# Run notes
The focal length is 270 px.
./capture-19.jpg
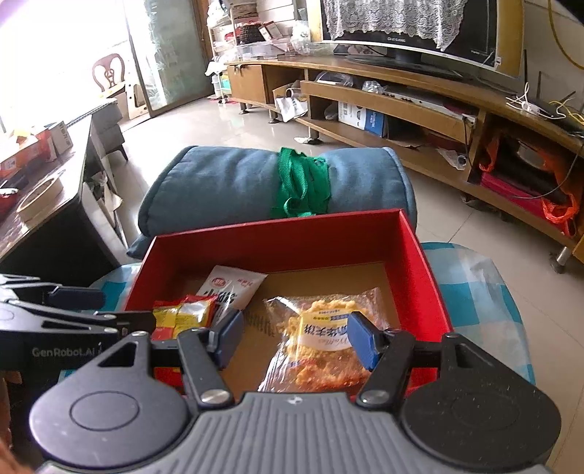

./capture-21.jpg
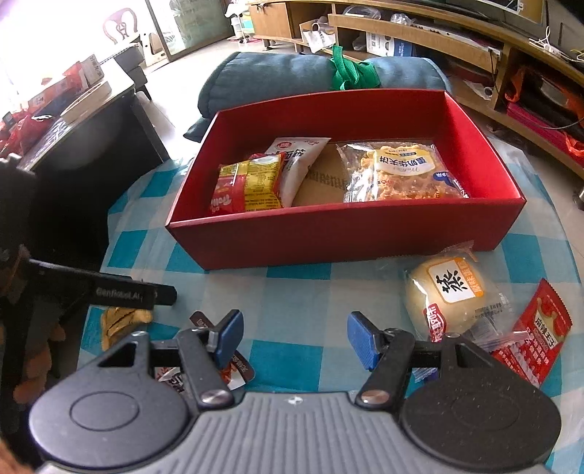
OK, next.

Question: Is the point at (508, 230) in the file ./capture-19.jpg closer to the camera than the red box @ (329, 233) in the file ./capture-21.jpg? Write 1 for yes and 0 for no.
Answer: 0

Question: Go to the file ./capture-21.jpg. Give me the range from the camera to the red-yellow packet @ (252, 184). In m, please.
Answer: 0.238

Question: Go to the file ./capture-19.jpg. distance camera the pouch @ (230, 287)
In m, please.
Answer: 0.276

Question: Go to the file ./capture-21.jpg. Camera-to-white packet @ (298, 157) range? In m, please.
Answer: 0.268

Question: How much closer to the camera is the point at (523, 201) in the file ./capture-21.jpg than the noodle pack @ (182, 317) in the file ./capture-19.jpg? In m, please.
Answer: 0.089

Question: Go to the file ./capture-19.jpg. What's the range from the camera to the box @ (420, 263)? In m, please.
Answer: 0.221

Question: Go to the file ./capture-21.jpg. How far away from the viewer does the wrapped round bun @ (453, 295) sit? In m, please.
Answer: 0.147

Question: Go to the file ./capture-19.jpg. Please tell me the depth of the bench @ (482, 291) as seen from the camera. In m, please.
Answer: 0.258

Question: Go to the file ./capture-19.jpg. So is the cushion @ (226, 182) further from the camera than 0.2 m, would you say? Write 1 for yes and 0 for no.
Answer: 1

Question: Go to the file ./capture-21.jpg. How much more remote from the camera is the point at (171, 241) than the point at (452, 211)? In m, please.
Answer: 0.114

